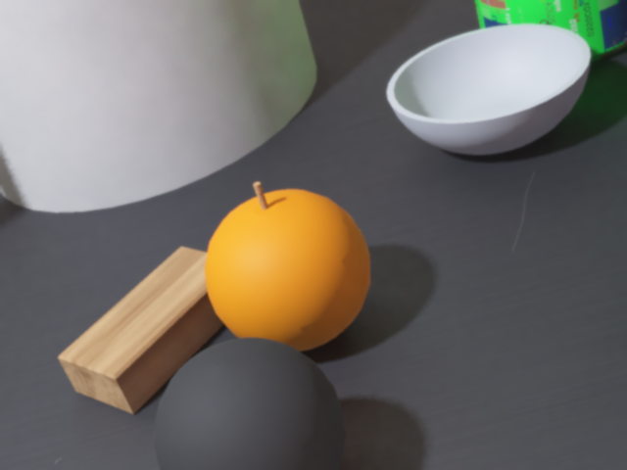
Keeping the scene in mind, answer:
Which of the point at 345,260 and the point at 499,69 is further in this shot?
the point at 499,69

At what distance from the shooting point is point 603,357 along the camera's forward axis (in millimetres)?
329

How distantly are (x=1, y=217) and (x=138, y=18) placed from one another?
0.14 metres

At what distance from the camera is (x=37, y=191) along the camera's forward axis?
51.7 cm

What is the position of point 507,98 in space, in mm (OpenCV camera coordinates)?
(92, -64, 479)

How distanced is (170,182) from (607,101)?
8.30 inches

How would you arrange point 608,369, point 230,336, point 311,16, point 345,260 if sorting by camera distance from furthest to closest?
1. point 311,16
2. point 230,336
3. point 345,260
4. point 608,369

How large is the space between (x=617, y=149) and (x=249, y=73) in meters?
0.18

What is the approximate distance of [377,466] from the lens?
0.32m

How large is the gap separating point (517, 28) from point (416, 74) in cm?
5.2

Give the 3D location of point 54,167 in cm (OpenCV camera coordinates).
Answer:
(-12.7, -3.3, 50.0)

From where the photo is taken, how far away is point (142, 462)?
0.35 meters

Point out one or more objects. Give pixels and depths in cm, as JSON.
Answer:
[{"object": "block", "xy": [145, 335], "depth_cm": 37.5}]

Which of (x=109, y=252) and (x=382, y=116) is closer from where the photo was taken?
(x=109, y=252)

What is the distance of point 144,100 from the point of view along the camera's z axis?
0.48 m

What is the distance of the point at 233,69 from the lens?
0.49m

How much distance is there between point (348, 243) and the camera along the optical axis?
35.1 centimetres

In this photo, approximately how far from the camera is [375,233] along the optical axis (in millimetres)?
424
